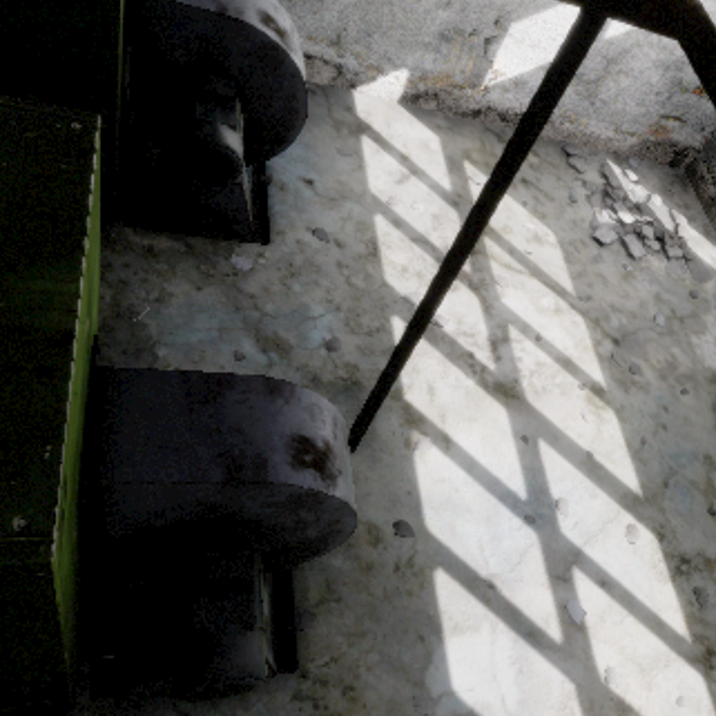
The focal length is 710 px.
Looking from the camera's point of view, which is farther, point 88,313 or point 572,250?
point 572,250

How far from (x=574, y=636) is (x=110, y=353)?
14.8ft

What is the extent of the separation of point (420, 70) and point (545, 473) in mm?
5332

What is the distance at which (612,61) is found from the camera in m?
8.97

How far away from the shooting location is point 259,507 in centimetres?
409

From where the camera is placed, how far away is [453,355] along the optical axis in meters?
7.21

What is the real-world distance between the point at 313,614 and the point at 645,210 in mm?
7094

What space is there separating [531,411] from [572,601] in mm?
1931

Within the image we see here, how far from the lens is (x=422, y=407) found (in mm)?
6746

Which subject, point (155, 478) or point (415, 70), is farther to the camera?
point (415, 70)

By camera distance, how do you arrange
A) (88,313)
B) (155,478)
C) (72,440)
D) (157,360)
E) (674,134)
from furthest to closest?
(674,134)
(157,360)
(155,478)
(88,313)
(72,440)

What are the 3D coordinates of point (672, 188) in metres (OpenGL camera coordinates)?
(4.79, 2.60, -10.25)

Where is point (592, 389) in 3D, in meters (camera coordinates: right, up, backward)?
(2.56, -0.34, -7.47)

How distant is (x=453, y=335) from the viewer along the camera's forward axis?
24.1 ft

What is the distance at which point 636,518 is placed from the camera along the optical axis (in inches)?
262

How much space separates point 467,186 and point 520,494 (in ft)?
13.5

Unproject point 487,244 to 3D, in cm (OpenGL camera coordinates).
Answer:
(154, 134, -830)

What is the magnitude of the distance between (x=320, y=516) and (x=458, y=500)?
2265 mm

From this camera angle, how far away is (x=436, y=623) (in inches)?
221

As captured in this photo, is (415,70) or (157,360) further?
(415,70)

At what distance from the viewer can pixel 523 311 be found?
309 inches

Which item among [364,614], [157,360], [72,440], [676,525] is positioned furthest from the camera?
[676,525]

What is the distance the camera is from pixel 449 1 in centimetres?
823
